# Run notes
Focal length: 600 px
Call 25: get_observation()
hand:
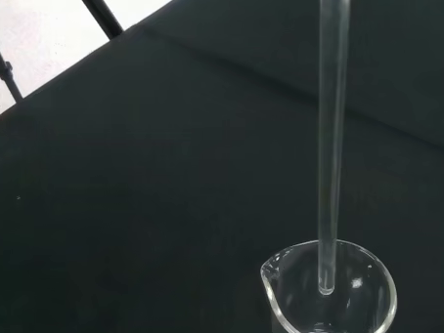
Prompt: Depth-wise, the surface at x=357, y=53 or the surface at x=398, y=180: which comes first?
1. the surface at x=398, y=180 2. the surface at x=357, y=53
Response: 1.

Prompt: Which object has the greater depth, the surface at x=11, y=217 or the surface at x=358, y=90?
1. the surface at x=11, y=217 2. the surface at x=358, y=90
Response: 2.

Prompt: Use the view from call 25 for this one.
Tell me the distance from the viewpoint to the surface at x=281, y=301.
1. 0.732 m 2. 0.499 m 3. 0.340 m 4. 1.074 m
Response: 3.

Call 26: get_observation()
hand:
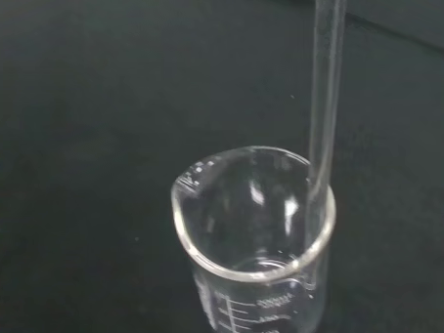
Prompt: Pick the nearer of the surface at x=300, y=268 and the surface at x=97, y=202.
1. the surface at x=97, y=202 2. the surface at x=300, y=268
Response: 2.

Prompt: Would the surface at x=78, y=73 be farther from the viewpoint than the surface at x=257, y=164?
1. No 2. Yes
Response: 2.

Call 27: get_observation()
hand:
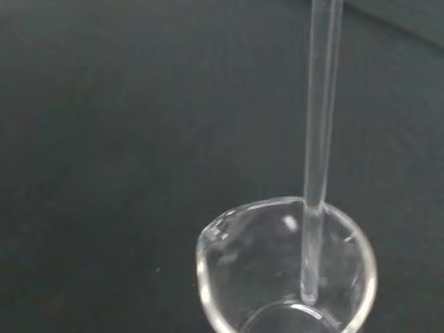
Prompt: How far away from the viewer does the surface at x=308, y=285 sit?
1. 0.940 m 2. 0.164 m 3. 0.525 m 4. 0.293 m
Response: 4.

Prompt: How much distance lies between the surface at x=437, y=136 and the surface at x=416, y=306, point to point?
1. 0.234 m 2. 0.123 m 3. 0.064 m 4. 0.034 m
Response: 2.

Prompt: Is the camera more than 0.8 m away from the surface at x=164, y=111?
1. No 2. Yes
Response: 1.

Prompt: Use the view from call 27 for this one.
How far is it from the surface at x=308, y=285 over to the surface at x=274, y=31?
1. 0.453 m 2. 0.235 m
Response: 2.

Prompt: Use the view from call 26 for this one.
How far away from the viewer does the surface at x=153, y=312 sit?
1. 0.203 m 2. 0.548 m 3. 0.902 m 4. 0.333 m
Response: 4.

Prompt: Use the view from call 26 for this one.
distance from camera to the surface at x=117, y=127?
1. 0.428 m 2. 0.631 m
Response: 1.

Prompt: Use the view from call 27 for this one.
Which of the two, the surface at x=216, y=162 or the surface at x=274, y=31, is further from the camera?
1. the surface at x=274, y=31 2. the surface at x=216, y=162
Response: 1.

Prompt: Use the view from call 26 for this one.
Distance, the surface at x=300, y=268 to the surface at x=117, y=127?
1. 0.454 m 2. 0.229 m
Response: 2.

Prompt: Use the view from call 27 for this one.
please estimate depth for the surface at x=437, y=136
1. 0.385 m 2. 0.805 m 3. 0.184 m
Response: 1.

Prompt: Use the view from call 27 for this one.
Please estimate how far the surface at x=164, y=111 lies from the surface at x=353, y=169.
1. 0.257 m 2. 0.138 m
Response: 2.

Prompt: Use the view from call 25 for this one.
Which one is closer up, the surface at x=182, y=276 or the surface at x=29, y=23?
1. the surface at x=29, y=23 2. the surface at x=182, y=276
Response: 2.

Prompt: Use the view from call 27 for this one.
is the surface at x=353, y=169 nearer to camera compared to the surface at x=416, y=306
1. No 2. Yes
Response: 1.

